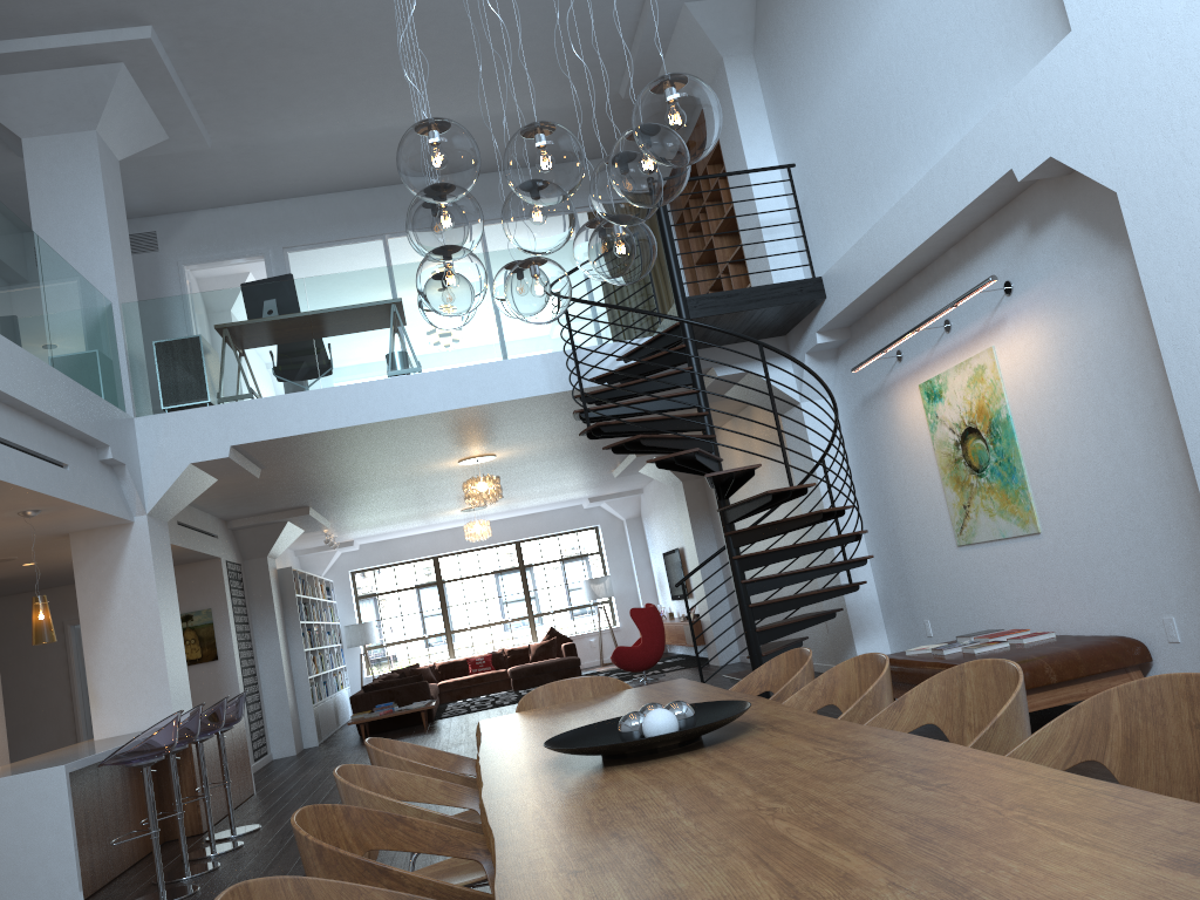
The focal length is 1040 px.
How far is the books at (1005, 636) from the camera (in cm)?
651.0
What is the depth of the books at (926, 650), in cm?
672.2
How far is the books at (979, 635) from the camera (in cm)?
682.5
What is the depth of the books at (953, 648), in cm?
641.8
